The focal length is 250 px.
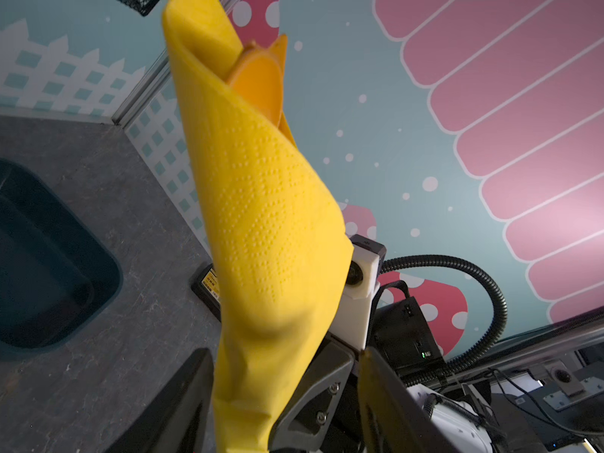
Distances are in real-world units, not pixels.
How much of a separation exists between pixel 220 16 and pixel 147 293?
0.532m

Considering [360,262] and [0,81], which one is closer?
[360,262]

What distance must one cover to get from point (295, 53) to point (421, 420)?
2.111 feet

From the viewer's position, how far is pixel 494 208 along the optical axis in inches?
22.67

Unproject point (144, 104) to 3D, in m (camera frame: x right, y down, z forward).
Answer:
(-0.427, -0.307, 0.642)

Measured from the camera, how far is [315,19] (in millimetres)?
537

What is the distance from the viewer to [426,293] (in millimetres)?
655

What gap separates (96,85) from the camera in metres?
0.527

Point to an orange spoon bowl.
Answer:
(257,82)

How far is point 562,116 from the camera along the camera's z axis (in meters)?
0.513

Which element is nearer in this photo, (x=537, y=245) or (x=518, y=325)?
(x=537, y=245)

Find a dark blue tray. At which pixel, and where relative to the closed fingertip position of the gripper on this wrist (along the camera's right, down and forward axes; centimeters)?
(34, 333), offset (-34.8, 8.4, 21.9)

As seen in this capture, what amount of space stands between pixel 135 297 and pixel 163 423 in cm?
49.0

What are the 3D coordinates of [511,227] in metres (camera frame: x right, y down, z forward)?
(0.450, 0.001, 0.582)

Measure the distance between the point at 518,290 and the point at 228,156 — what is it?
77.1 centimetres

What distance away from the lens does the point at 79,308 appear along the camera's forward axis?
14.51 inches

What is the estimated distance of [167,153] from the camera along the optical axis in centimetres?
67.9

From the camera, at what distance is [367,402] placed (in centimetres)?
8.7
